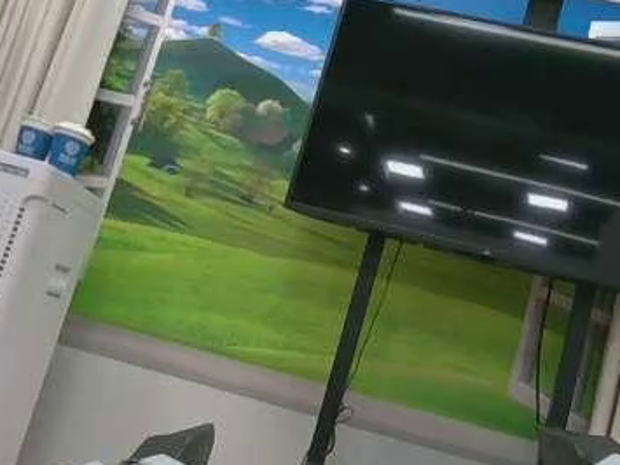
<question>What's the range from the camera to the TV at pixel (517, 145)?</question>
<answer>1.54 metres</answer>
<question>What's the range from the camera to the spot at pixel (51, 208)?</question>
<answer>1.45 metres</answer>
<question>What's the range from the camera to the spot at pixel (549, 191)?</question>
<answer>1.51 metres</answer>
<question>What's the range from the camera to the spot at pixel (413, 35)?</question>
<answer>1.64 metres</answer>
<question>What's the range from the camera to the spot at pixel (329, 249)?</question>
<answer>1.80 metres</answer>
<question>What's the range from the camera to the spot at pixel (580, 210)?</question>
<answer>1.49 metres</answer>
